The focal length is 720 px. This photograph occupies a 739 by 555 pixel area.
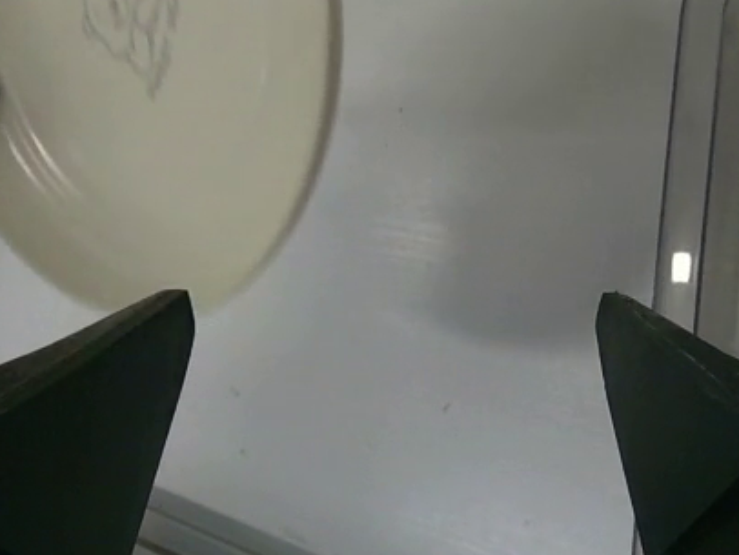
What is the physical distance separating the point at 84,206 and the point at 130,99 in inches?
1.96

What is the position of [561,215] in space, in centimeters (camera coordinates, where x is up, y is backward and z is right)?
(3.3, -37.3, 10.2)

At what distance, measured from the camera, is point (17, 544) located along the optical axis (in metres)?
0.09

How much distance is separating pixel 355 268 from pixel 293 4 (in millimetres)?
272

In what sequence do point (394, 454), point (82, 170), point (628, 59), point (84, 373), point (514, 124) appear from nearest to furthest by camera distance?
1. point (84, 373)
2. point (82, 170)
3. point (628, 59)
4. point (514, 124)
5. point (394, 454)

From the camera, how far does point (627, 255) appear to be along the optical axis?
13.90 inches

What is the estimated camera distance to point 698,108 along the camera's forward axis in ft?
0.85

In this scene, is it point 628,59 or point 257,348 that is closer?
point 628,59

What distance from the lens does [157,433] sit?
137mm

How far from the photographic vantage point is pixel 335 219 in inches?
18.11

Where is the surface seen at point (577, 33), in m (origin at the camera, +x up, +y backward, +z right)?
(0.132, -0.371, 0.113)

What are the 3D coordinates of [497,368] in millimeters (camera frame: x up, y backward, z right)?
(-49, -393, 71)

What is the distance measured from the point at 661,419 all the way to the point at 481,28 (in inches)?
13.39

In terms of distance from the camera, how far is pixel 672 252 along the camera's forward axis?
0.862 feet

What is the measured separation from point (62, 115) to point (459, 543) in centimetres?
29.7

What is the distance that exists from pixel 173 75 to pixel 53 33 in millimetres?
64

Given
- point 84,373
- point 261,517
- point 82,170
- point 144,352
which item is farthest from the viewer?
point 261,517

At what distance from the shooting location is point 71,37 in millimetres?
250

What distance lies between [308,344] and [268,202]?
0.885 ft

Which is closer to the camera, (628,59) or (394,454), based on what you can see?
(628,59)

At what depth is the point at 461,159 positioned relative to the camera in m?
0.41

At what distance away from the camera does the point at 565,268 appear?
0.37 meters

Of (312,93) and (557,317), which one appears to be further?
(557,317)
